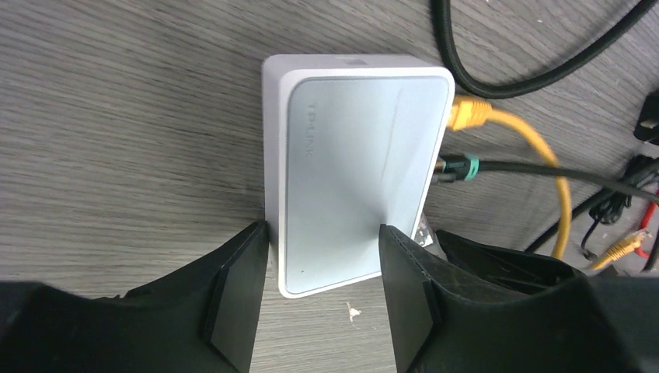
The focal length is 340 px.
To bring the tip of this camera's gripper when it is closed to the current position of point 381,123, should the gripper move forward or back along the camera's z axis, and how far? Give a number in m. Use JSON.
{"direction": "back", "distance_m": 0.029}

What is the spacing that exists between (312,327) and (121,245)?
0.126 meters

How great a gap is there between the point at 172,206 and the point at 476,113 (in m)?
0.139

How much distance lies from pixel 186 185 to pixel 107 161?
0.027 metres

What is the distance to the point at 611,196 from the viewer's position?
275 millimetres

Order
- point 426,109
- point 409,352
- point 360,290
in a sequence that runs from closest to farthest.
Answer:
point 409,352 < point 426,109 < point 360,290

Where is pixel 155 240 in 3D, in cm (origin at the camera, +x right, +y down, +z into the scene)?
(-7.1, 2.2, 13.6)

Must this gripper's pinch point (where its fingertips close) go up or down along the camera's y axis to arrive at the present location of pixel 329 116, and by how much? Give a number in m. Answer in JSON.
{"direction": "up", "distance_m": 0.041}

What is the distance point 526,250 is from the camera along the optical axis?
272mm

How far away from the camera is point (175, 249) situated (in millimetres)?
142

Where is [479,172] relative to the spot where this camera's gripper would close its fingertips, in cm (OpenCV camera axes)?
(9.1, -2.7, 4.6)

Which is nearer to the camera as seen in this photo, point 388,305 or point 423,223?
point 388,305

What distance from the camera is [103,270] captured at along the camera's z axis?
0.134 meters

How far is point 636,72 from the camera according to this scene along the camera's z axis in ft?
0.675

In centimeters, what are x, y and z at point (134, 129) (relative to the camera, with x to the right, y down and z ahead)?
(-6.5, -1.9, 11.1)

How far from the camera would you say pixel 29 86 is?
0.310 feet

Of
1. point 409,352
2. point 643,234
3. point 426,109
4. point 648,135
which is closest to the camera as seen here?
point 409,352

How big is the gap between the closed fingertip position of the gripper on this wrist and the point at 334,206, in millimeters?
21

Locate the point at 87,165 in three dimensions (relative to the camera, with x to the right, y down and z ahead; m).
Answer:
(-0.081, -0.007, 0.111)

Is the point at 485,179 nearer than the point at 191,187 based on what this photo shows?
No

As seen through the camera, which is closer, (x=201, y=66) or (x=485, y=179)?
(x=201, y=66)

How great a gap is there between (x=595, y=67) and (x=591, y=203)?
0.412ft

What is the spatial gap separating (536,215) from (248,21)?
0.244 meters

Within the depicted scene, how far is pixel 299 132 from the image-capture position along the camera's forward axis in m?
0.108

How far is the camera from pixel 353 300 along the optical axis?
0.701ft

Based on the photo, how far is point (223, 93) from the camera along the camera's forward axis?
0.116 m

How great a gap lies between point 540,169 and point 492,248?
0.197 feet
